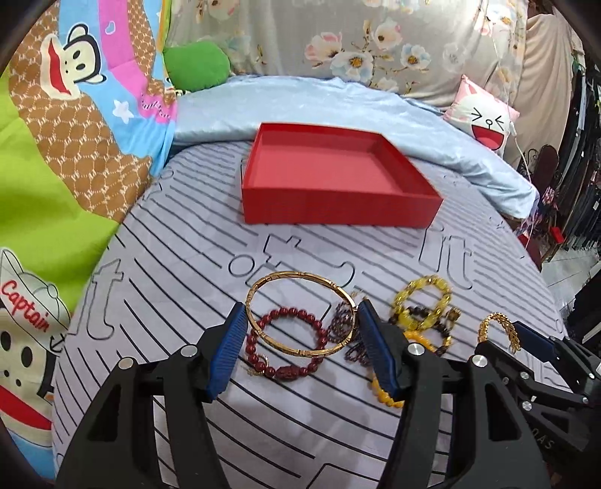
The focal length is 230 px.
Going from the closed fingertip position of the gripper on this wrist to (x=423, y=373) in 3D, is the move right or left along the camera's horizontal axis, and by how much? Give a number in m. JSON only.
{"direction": "right", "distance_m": 0.039}

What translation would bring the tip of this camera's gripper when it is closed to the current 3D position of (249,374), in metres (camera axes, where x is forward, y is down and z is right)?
(0.018, 0.061, -0.037)

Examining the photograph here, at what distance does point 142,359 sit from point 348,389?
16.4cm

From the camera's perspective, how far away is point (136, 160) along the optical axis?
31.3cm

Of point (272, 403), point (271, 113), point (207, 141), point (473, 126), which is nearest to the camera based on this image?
point (272, 403)

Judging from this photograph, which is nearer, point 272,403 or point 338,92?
point 272,403

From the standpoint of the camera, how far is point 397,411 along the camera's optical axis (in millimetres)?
130

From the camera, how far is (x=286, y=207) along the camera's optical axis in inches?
9.48

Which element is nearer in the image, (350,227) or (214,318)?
(214,318)

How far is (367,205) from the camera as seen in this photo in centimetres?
24.9

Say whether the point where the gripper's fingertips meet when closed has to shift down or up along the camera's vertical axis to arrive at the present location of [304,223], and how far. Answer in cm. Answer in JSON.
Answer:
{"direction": "up", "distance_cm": 5.9}

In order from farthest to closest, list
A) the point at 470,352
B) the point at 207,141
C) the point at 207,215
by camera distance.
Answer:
the point at 207,141 > the point at 207,215 > the point at 470,352

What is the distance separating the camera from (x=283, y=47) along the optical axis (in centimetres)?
80.4

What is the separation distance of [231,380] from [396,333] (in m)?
0.125

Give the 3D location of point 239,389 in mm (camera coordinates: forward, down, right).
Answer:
(139, 104, -44)

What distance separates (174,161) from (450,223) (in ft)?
1.575

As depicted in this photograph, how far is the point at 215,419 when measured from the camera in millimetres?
119

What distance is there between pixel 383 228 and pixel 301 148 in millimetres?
241

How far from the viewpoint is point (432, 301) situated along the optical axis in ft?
0.669

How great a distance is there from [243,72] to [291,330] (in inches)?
47.48

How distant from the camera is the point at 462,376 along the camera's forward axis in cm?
5.6

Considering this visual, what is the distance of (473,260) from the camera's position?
24.9 centimetres

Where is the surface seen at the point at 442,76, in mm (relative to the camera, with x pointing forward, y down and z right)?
(821, -905, 765)

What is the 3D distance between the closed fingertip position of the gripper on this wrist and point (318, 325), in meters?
0.059

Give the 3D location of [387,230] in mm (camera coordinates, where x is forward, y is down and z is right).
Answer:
(270, -17, 106)

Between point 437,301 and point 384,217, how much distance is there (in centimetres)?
11.6
